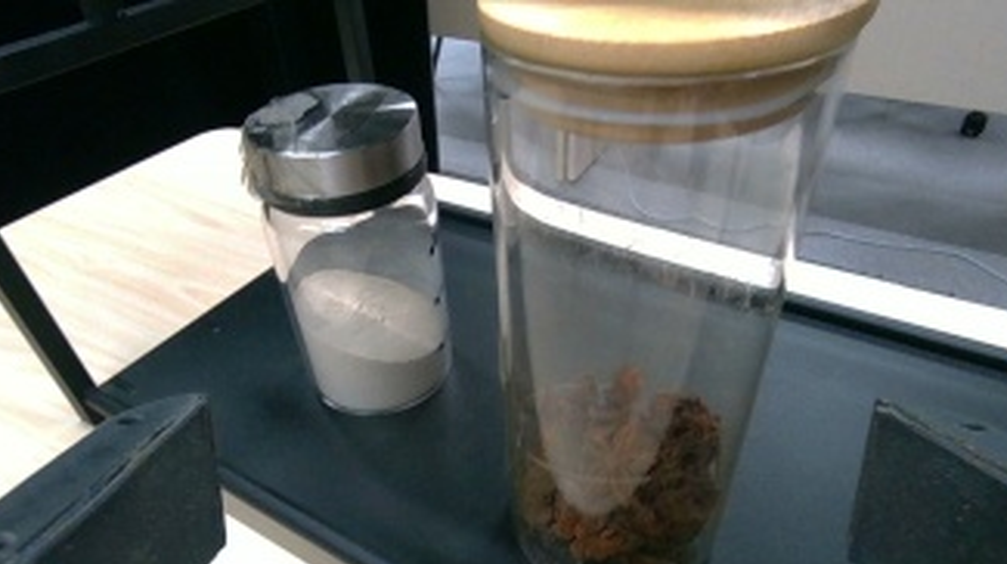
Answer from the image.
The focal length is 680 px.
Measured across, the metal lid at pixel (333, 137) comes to 53 mm.
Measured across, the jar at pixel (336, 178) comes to 55 mm.
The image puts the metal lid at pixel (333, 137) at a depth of 198 mm.
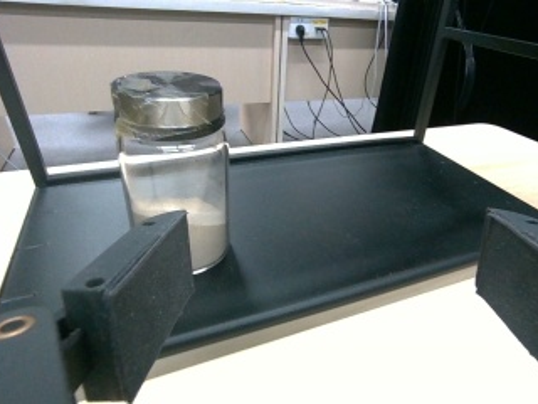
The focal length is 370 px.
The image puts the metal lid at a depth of 164 mm.
